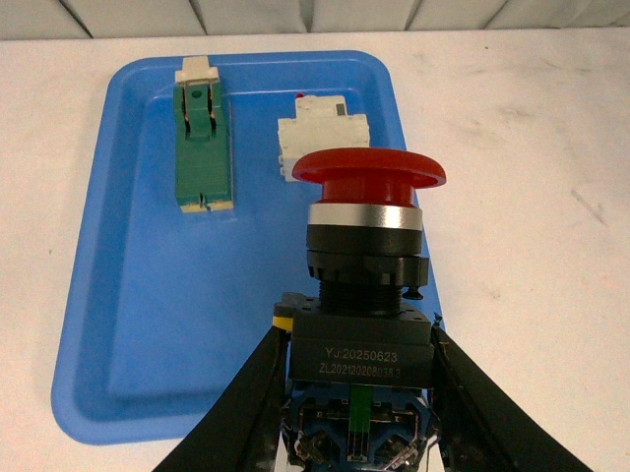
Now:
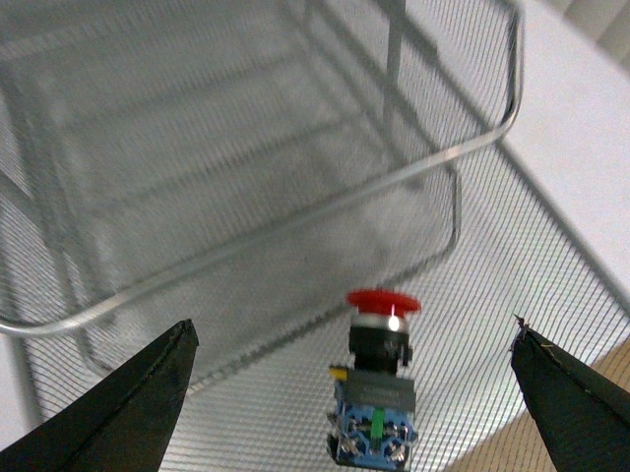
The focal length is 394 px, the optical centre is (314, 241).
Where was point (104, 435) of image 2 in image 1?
on the gripper
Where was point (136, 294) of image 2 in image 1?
out of view
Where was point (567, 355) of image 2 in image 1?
on the gripper
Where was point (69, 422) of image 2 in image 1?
on the gripper
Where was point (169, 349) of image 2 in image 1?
on the gripper
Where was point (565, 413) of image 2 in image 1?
on the gripper
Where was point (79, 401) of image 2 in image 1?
on the gripper
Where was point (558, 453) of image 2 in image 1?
on the gripper
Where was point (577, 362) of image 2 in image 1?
on the gripper
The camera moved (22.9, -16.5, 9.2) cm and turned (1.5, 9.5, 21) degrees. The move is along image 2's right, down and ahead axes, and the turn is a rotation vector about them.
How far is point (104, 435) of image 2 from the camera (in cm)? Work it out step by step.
In image 1: it moves with the camera, so can't triangulate
Depth ~ 6.7 cm
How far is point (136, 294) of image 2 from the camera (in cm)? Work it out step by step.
In image 1: out of view, so can't triangulate
Depth ~ 16.6 cm
